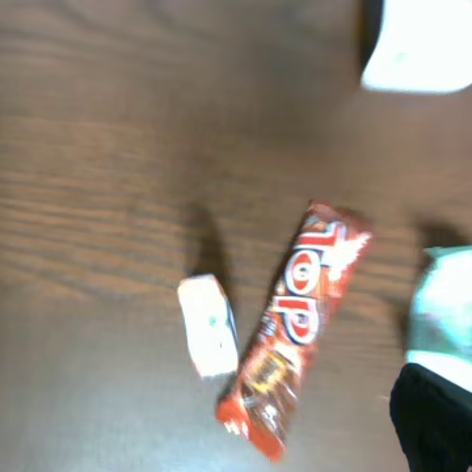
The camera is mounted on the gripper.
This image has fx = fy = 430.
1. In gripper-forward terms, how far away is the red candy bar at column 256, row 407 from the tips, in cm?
Roughly 13.3 cm ahead of the tips.
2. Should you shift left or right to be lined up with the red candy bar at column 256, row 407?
Right, I think.
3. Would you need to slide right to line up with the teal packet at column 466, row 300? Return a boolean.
True
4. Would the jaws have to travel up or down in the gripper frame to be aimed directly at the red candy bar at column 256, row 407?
The gripper should go down.
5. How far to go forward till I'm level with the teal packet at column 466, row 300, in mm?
Roughly 155 mm ahead of the tips.
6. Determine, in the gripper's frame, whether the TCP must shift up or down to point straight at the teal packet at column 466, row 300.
Go down.
